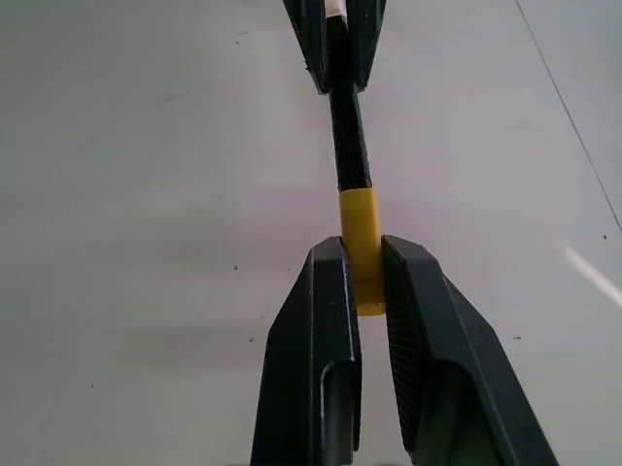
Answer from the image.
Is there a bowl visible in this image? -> No, there is not.
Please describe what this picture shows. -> The picture shows a slender object with black and yellow sections held between dark gripper fingers, with another dark gripper at its far end and a pale, speckled surface behind.
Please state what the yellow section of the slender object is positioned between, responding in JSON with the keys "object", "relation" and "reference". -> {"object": "yellow section of the slender object", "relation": "between", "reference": "the two dark gripper fingers at the bottom of the image"}
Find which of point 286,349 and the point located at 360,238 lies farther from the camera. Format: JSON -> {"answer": "point located at 360,238"}
